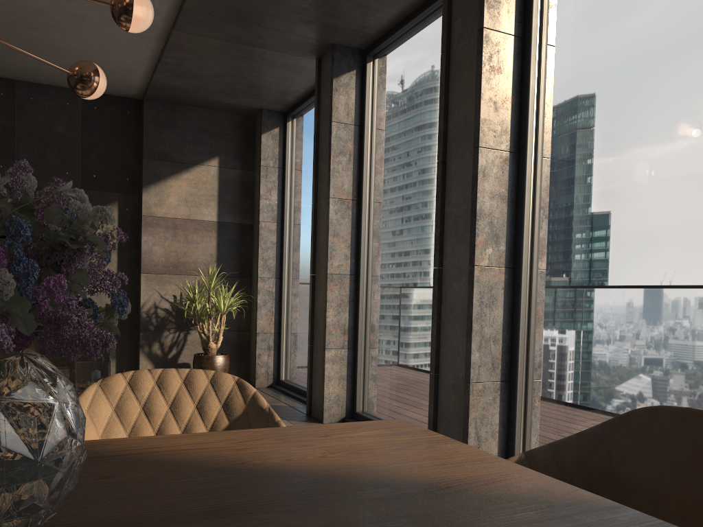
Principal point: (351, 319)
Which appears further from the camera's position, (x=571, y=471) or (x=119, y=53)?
(x=119, y=53)

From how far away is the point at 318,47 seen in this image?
15.9 ft

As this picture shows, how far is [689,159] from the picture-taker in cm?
235

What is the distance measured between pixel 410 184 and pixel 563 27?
59.5 inches

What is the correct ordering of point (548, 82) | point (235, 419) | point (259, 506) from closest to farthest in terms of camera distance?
point (259, 506)
point (235, 419)
point (548, 82)

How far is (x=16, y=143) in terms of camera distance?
598cm

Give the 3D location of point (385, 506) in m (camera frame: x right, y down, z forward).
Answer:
(0.04, 0.23, 0.75)

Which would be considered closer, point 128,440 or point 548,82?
point 128,440

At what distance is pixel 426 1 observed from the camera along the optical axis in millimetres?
4013

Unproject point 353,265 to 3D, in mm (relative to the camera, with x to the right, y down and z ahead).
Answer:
(14, -436, 4911)

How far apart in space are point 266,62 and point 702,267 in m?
4.07

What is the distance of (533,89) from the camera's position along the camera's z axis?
10.3 ft

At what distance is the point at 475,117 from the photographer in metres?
3.10

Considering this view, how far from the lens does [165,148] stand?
639 centimetres

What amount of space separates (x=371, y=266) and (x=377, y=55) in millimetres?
1638

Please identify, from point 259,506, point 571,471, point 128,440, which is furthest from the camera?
point 571,471

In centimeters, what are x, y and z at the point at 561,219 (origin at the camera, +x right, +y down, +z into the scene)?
(103, -49, 296)

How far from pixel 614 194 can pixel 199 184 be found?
16.0 feet

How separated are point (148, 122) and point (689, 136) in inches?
212

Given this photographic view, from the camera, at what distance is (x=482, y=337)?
10.3 ft

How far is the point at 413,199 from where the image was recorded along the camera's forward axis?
4213 millimetres

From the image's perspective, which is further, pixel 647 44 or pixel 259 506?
pixel 647 44

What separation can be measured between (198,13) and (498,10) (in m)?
2.29
